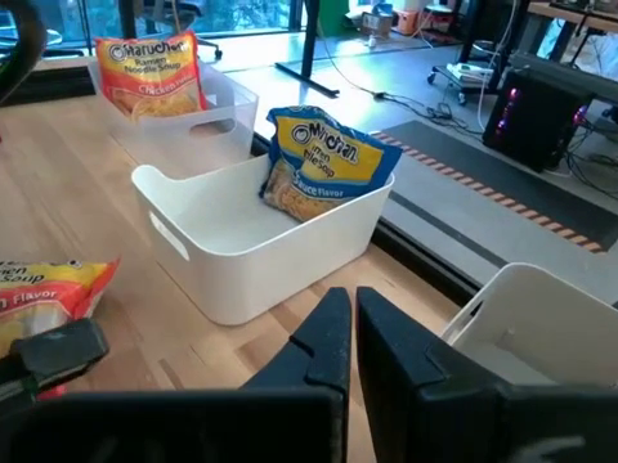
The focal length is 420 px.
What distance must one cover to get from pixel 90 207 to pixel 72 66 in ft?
1.346

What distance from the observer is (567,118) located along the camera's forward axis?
2.343 metres

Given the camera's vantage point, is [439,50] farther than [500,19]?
Yes

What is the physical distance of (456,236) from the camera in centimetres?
188.7

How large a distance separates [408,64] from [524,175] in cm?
208.8

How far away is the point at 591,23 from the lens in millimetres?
2300

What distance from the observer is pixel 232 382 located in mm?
286

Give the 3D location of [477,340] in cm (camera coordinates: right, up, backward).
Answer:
(13.5, -8.8, -33.3)

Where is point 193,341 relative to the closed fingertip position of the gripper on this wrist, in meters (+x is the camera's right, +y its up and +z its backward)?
(-0.097, -0.063, -0.200)

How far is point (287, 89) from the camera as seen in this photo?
10.339 feet

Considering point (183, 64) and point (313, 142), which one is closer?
point (313, 142)

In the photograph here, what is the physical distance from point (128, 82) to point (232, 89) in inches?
4.94

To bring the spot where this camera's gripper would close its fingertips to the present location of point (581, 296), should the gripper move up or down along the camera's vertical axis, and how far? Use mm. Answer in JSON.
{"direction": "down", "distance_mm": 25}

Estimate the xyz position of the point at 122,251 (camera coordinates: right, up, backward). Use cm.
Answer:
(-16.6, -1.8, -37.6)

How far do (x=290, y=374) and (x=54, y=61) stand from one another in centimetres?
82.7

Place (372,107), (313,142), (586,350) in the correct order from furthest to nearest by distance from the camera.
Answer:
(372,107) → (313,142) → (586,350)

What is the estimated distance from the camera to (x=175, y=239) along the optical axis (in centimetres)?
31.1

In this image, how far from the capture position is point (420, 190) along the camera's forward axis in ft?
7.157

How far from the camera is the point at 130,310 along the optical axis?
0.325 metres

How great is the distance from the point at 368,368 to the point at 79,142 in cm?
54.4

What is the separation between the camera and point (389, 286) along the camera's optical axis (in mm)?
379

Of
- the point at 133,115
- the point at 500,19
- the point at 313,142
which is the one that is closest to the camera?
the point at 313,142

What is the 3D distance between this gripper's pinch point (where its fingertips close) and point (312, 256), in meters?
0.228

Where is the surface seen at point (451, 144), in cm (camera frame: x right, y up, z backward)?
(92.6, 56.5, -269.4)

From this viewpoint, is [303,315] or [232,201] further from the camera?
[232,201]

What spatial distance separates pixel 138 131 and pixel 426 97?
3.287 m

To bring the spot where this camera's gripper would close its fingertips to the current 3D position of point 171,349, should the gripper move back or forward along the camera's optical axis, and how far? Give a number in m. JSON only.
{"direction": "forward", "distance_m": 0.193}
